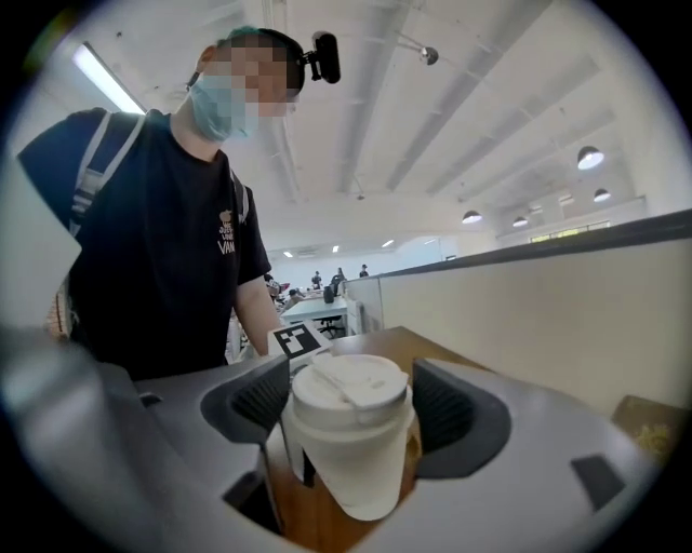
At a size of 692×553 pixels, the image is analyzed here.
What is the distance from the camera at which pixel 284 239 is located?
425.7cm

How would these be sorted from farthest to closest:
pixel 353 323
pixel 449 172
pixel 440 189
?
1. pixel 440 189
2. pixel 449 172
3. pixel 353 323

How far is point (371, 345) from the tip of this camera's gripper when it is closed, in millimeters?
597

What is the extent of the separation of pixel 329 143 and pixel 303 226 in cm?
221.7

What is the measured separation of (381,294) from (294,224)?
3.946 meters

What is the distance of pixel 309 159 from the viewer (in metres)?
2.982

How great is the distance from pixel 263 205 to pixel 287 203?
0.700 metres

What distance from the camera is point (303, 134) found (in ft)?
7.638

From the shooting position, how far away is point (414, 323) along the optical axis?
0.688 metres

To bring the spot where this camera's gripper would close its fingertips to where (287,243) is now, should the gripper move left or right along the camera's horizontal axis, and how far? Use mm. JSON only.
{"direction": "left", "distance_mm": 1695}

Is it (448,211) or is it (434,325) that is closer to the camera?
(434,325)

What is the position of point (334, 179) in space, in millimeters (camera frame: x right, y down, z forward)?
(-368, -2528, 3806)

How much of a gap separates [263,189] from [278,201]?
0.585 metres

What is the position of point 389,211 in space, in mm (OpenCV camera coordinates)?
(1189, -1956, 4482)

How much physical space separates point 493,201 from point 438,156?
291.4cm

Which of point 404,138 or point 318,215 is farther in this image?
point 318,215

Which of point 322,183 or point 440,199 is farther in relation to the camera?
point 440,199

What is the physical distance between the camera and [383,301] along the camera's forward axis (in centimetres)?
105.0

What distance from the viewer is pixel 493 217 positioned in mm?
4433

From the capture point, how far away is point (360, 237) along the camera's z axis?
4.450m

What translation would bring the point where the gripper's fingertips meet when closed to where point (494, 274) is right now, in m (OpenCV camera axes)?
(0.340, -0.060, 0.194)

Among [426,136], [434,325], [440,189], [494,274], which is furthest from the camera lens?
[440,189]

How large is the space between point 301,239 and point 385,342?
4.159 meters

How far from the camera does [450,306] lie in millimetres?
462

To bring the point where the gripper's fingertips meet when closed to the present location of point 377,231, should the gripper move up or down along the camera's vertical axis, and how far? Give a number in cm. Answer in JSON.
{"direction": "up", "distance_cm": 137.4}

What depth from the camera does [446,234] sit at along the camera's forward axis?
463.8 centimetres

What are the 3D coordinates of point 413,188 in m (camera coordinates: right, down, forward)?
(1.960, -2.728, 4.401)
